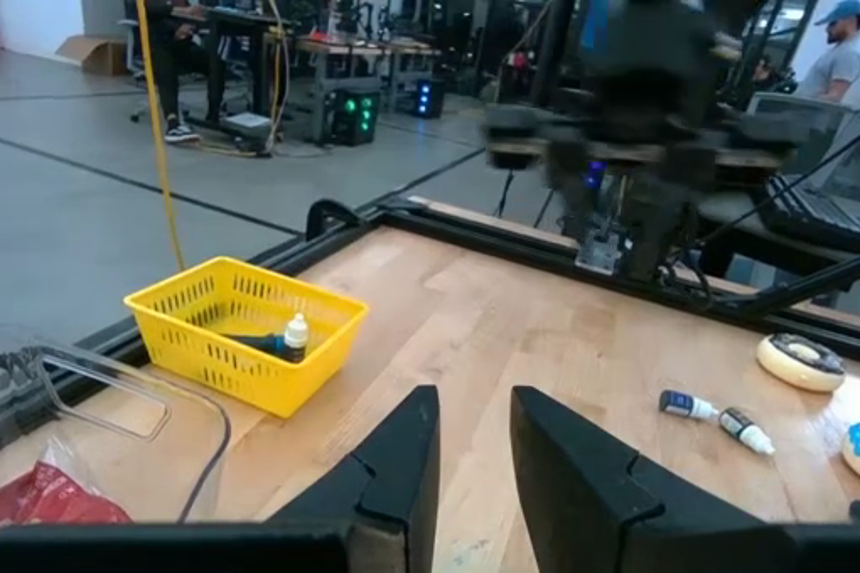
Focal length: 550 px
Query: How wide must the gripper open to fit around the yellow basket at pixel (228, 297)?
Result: 159 mm.
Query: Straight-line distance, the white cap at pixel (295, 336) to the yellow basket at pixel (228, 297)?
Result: 99 mm.
